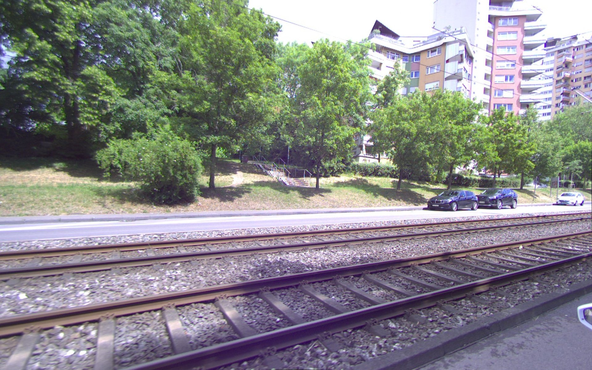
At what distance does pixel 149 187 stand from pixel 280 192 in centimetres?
780

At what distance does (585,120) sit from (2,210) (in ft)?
321

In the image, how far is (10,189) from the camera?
522 inches

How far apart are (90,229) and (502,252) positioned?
11.2 meters

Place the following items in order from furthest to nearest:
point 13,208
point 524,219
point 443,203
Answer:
1. point 443,203
2. point 524,219
3. point 13,208

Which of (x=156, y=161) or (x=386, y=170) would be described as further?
(x=386, y=170)

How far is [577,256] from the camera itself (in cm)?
689

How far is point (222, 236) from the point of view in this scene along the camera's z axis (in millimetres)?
7837

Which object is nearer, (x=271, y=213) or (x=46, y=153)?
(x=271, y=213)

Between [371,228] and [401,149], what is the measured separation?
1527 cm

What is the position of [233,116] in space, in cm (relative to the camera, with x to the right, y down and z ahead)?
(-347, -367, 1633)

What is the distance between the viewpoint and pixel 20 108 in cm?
2107

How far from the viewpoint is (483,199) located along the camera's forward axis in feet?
79.4

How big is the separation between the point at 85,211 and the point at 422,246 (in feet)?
43.3

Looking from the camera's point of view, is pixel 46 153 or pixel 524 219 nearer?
pixel 524 219

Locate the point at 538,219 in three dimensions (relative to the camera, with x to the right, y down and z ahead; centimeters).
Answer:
(1117, 143, 1410)

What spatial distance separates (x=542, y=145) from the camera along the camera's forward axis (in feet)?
128

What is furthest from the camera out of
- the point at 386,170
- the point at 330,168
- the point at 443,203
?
the point at 386,170

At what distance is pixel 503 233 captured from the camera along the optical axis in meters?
10.3

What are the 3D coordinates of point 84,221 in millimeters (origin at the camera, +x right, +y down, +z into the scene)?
(-7609, 1180, 10798)

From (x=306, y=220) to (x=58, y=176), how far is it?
16.8m

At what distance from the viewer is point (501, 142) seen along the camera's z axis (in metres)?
33.6

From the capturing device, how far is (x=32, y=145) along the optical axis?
20930mm
